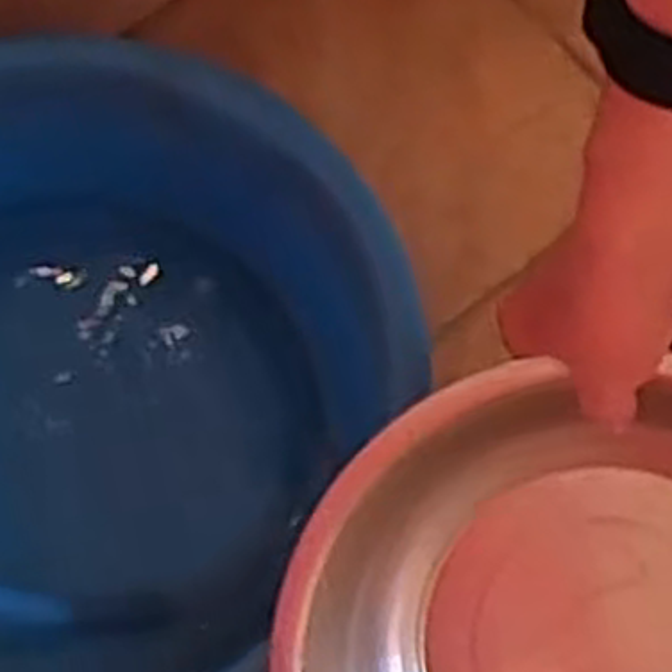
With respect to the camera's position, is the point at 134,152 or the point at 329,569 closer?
the point at 329,569

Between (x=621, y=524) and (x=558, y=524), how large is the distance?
0.029 meters

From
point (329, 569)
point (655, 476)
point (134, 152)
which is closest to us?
point (329, 569)

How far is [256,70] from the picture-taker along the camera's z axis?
951mm

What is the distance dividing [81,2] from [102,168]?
134mm

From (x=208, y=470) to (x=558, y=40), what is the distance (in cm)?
39.9

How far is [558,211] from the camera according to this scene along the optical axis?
0.930 metres

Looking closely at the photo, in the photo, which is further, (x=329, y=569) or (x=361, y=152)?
(x=361, y=152)

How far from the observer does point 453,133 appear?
94.4 centimetres

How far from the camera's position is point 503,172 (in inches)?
36.98

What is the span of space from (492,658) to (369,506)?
0.406ft

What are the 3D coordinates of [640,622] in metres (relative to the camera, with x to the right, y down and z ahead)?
(0.146, 0.137, 0.635)

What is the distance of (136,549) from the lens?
2.702 feet

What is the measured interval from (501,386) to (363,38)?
45.4 centimetres

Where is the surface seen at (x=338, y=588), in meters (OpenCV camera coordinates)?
(0.001, 0.110, 0.577)

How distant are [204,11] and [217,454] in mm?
351

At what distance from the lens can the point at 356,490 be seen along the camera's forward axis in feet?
1.885

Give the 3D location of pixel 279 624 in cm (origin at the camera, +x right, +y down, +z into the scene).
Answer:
(-2.5, 12.8, 59.0)

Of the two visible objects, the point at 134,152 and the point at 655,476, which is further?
the point at 134,152

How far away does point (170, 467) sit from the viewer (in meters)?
0.844

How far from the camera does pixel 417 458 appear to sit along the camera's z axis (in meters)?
0.578

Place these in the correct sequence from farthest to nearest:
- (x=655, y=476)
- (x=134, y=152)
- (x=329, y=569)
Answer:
(x=134, y=152)
(x=655, y=476)
(x=329, y=569)

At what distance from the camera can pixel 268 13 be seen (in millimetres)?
1006
